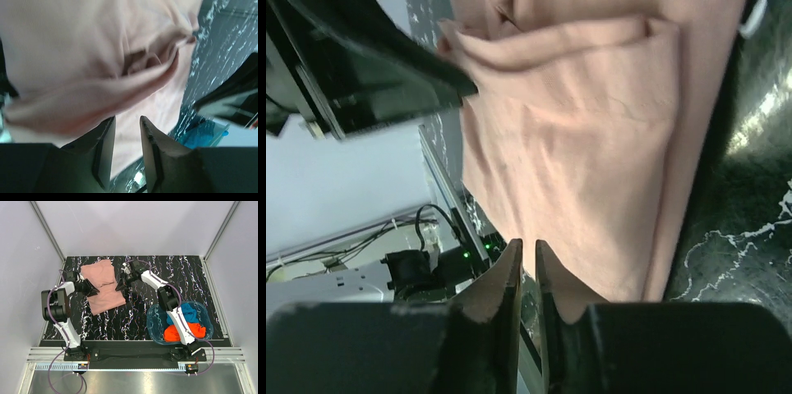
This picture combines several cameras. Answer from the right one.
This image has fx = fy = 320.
Q1. fingertips to the pink cloth @ (578, 148), forward component along the approach axis only? (Unit: cm) Answer in JSON.
A1. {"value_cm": 3.8}

